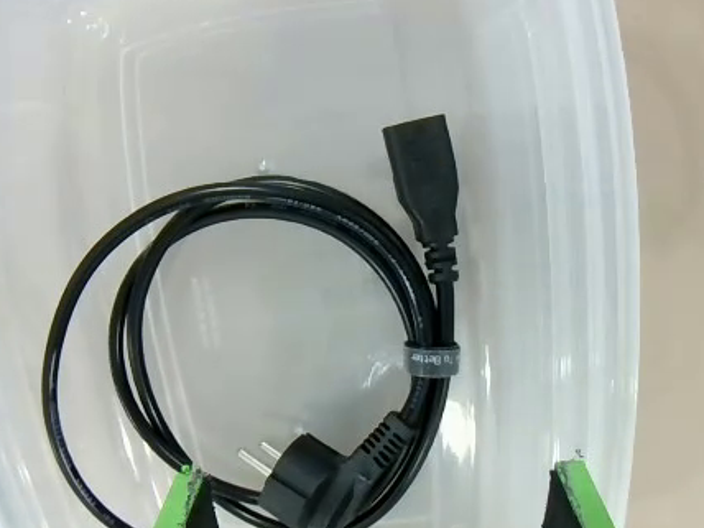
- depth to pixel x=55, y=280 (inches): 9.4
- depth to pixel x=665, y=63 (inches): 8.7
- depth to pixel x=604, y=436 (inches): 5.4
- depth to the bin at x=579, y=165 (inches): 5.1
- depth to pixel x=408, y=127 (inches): 8.1
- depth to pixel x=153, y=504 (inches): 10.8
